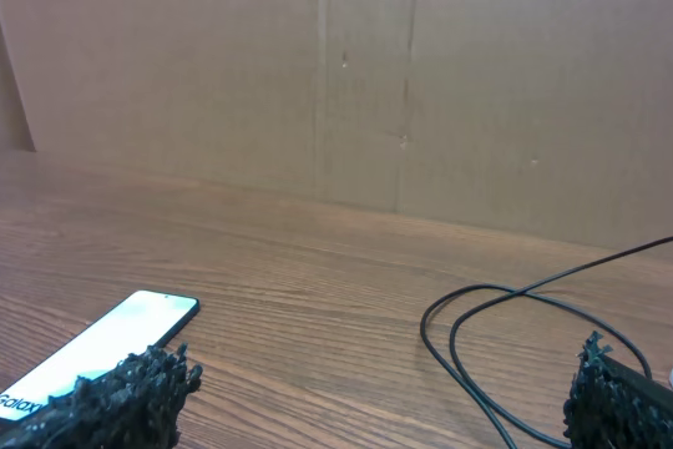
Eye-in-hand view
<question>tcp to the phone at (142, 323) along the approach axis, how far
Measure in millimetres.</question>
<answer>228 mm ahead.</answer>
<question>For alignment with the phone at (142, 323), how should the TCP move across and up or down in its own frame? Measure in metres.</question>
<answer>Go 0.224 m to the left and 0.170 m down.</answer>
